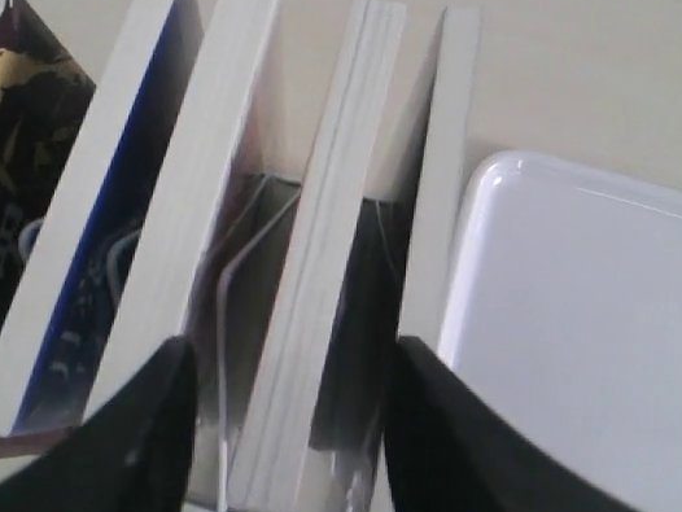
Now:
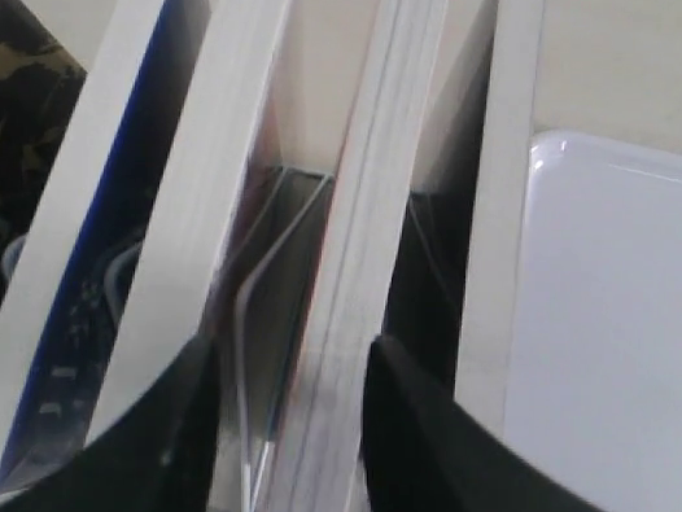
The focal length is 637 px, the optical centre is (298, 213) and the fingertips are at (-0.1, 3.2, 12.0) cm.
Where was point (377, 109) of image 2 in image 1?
[339, 125]
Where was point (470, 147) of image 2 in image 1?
[417, 162]
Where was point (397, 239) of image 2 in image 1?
[349, 245]
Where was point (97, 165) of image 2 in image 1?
[102, 168]
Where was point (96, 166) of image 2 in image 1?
[101, 169]
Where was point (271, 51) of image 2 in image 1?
[253, 72]
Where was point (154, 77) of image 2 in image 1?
[154, 90]
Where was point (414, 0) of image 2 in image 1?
[372, 32]
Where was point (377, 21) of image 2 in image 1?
[342, 48]
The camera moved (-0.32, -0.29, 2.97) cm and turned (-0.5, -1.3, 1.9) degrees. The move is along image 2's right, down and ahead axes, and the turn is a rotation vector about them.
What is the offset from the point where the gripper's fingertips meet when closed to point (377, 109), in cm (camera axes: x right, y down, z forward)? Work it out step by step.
Same point in image 1: (339, 125)
Lens distortion: small
With the camera's turn undone = (339, 125) rotated by (0.5, 1.3, -1.9) degrees = (351, 118)
Disparity in x = 351 − 377 = -26 px
Pixels from centre = 351 − 298 = 53 px
Depth = (focal length × move right − pixels from centre × move ahead) ÷ disparity = (637 × (-0.32) − 53 × 2.97) ÷ (-26) = (-203.84 − 157.41) ÷ (-26) = -361.25 ÷ (-26) = 13.9 cm
Right of the camera = (x − centre x) × depth ÷ focal length = (377 − 298) × 13.9 ÷ 637 = 1.7 cm
Down from the camera = (y − centre y) × depth ÷ focal length = (109 − 213) × 13.9 ÷ 637 = -2.3 cm
Offset = (right, down, depth) − fingertips = (1.7, -2.3, 13.9) − (-0.1, 3.2, 12.0) = (1.8, -5.5, 1.9) cm
Between the fingers? no
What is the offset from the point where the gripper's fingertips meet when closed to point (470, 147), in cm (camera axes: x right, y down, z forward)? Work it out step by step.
Same point in image 1: (417, 162)
Lens distortion: small
With the camera's turn undone = (417, 162) rotated by (0.5, 1.3, -1.9) degrees = (430, 152)
Disparity in x = 430 − 470 = -40 px
Pixels from centre = 430 − 298 = 132 px
Depth = (focal length × move right − pixels from centre × move ahead) ÷ disparity = (637 × (-0.32) − 132 × 2.97) ÷ (-40) = (-203.84 − 392.04) ÷ (-40) = -595.88 ÷ (-40) = 14.9 cm
Right of the camera = (x − centre x) × depth ÷ focal length = (470 − 298) × 14.9 ÷ 637 = 4.0 cm
Down from the camera = (y − centre y) × depth ÷ focal length = (147 − 213) × 14.9 ÷ 637 = -1.5 cm
Offset = (right, down, depth) − fingertips = (4.0, -1.5, 14.9) − (-0.1, 3.2, 12.0) = (4.1, -4.7, 2.9) cm
Between the fingers? no
